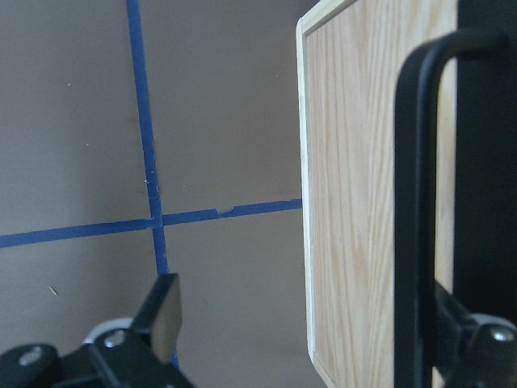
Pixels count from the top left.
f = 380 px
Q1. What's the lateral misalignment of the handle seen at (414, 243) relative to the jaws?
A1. Right 3.8 centimetres.

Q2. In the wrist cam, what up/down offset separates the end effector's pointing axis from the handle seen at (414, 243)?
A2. Up 2.9 centimetres.

